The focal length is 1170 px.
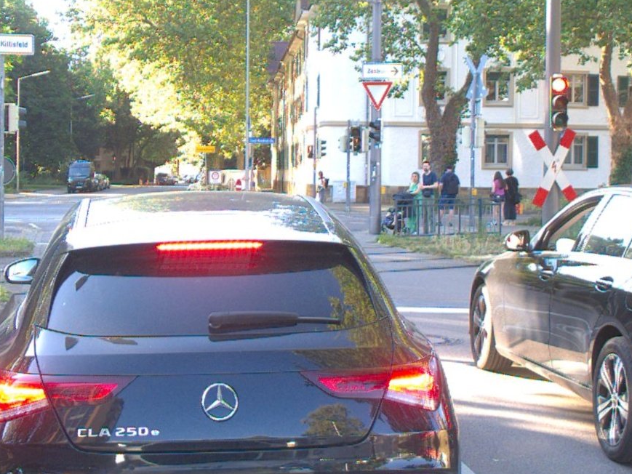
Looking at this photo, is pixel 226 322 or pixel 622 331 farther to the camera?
pixel 622 331

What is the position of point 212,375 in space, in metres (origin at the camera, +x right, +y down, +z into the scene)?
(-0.32, 0.40, 3.58)

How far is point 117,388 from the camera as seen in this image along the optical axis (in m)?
3.56

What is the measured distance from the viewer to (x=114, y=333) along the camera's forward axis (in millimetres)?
3744

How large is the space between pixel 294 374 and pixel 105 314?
64cm

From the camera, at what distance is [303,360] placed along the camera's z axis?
3.68m

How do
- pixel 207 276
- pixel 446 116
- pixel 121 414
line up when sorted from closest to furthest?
pixel 121 414 < pixel 207 276 < pixel 446 116

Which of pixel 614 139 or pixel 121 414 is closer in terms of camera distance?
pixel 121 414

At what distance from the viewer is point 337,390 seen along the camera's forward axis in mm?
3656

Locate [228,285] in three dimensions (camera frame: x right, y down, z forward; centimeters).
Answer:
(-29, 15, 388)

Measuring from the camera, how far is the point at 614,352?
264 inches

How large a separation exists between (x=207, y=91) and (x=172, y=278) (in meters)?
62.5

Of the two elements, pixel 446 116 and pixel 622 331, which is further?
pixel 446 116

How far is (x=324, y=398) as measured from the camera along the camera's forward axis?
363 centimetres

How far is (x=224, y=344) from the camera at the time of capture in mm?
3731

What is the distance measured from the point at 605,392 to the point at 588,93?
55.6 meters

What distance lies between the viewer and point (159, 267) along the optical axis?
156 inches

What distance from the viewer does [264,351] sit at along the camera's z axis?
372 cm

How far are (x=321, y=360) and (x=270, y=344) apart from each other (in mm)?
169

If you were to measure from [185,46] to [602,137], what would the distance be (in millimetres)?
22444

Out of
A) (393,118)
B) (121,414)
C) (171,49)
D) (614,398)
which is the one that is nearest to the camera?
(121,414)

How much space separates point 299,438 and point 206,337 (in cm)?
42

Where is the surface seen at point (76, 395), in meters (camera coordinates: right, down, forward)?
(-0.75, 0.47, 3.64)
